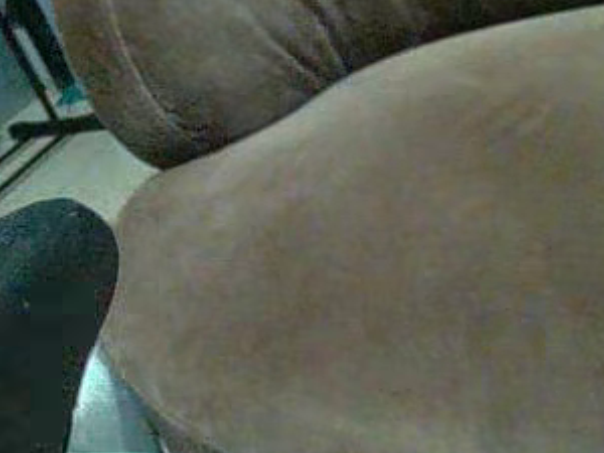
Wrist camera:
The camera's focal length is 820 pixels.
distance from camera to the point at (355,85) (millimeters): 765
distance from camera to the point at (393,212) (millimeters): 517
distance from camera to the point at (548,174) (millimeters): 493
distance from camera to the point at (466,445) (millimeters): 406
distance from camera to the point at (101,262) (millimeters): 96
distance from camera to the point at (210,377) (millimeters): 510
